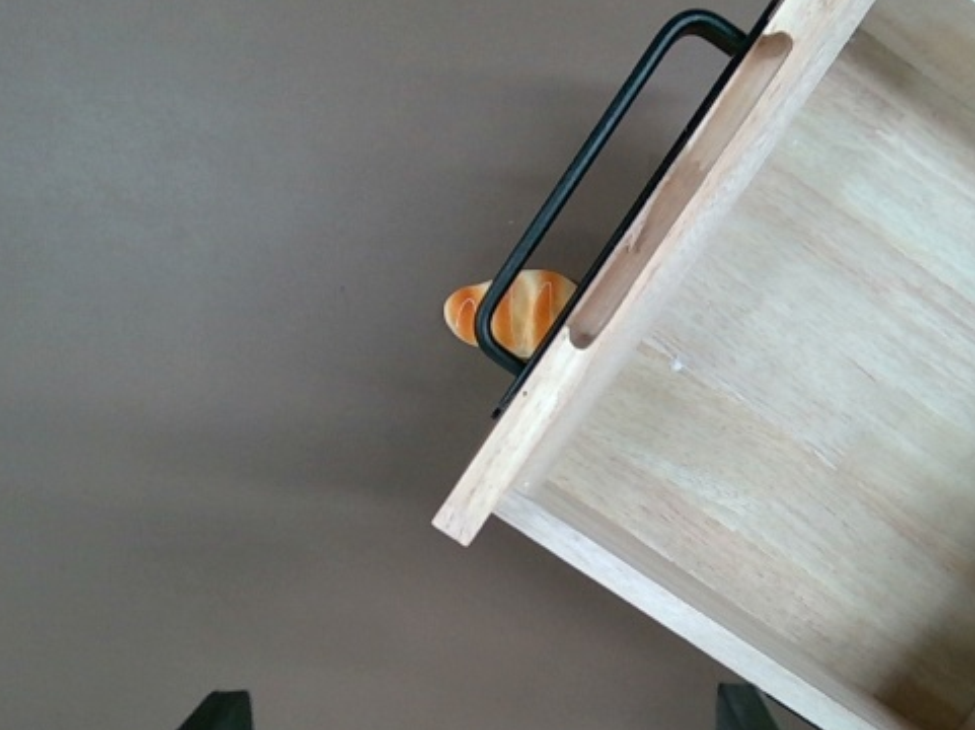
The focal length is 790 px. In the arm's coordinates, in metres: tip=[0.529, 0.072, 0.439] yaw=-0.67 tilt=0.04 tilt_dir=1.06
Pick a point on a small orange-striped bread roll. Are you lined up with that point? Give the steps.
Small orange-striped bread roll: at (536, 299)
Going straight down, the gripper lands at: (507, 500)
Gap right in the picture ≈ 0.011 m
Gap up in the picture ≈ 0.080 m
Picture right, in the arm's axes = (cos(yaw), sin(yaw)) = (cos(-0.67), sin(-0.67)) = (0.784, -0.621)
Picture up, in the arm's axes = (-sin(yaw), cos(yaw)) = (0.621, 0.784)
Move = gap right × picture right + gap up × picture up = 0.011 × (0.784, -0.621) + 0.080 × (0.621, 0.784) = (0.058, 0.056) m
Goal = tip + move = (0.529, 0.072) + (0.058, 0.056) = (0.587, 0.128) m
Distance to move = √(0.058² + 0.056²) = 0.081 m
Lined up (within 0.02 m)? 0.081 ≥ 0.02, so no
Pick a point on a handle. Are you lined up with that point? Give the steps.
Handle: at (698, 23)
Going straight down, the gripper lands at: (507, 500)
Gap right in the picture ≈ 0.080 m
Gap up in the picture ≈ 0.187 m
Picture right, in the arm's axes = (cos(yaw), sin(yaw)) = (cos(-0.67), sin(-0.67)) = (0.784, -0.621)
Picture up, in the arm's axes = (-sin(yaw), cos(yaw)) = (0.621, 0.784)
Move = gap right × picture right + gap up × picture up = 0.080 × (0.784, -0.621) + 0.187 × (0.621, 0.784) = (0.179, 0.097) m
Goal = tip + move = (0.529, 0.072) + (0.179, 0.097) = (0.708, 0.169) m
Distance to move = √(0.179² + 0.097²) = 0.204 m
Lined up (within 0.02 m)? 0.204 ≥ 0.02, so no
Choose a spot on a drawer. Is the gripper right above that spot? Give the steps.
Drawer: at (850, 418)
Going straight down, the gripper lands at: (507, 500)
Gap right in the picture ≈ 0.164 m
Gap up in the picture ≈ 0.017 m
Picture right, in the arm's axes = (cos(yaw), sin(yaw)) = (cos(-0.67), sin(-0.67)) = (0.784, -0.621)
Picture up, in the arm's axes = (-sin(yaw), cos(yaw)) = (0.621, 0.784)
Move = gap right × picture right + gap up × picture up = 0.164 × (0.784, -0.621) + 0.017 × (0.621, 0.784) = (0.139, -0.089) m
Goal = tip + move = (0.529, 0.072) + (0.139, -0.089) = (0.668, -0.017) m
Distance to move = √(0.139² + (-0.089)²) = 0.165 m
Lined up (within 0.02 m)? 0.165 ≥ 0.02, so no
